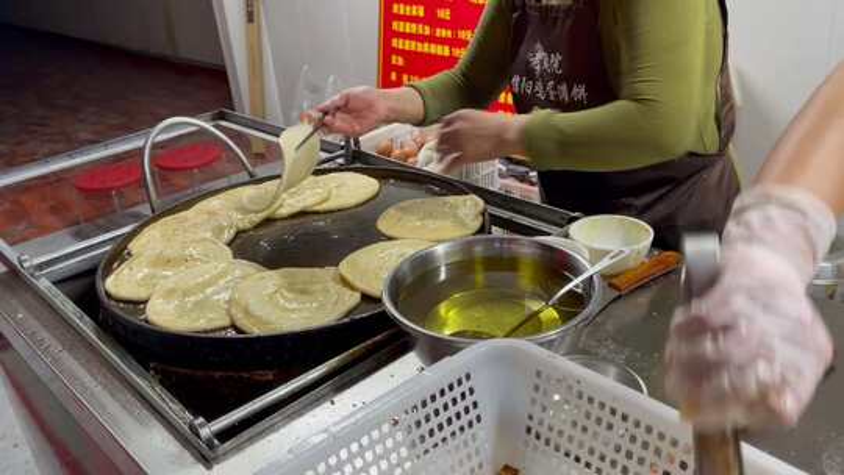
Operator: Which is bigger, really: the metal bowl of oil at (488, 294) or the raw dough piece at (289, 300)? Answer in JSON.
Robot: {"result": "metal bowl of oil"}
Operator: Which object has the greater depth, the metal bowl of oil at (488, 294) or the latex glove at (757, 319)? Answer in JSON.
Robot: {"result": "metal bowl of oil"}
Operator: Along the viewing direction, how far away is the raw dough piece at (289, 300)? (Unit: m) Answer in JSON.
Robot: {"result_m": 1.33}
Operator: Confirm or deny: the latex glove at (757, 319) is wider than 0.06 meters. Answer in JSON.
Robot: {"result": true}
